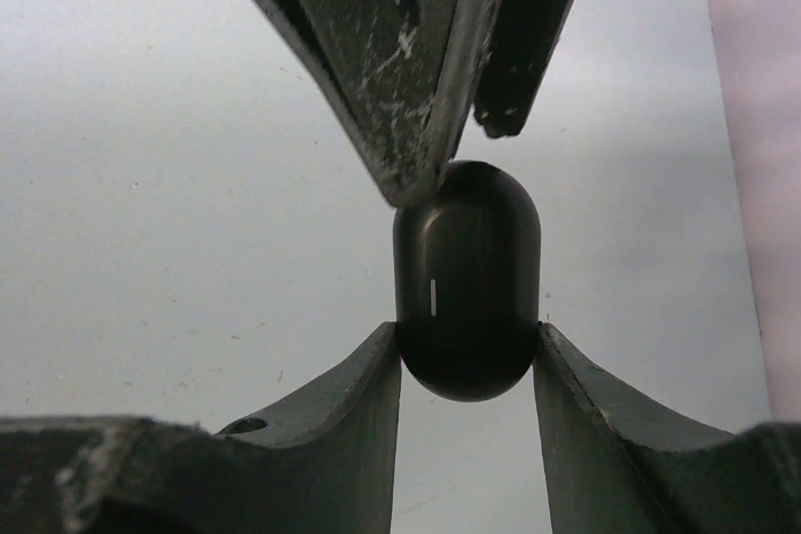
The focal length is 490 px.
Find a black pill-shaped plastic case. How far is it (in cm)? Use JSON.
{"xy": [468, 235], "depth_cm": 12.2}
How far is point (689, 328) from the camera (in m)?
0.466
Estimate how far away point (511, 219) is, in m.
0.125
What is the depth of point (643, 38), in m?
0.477
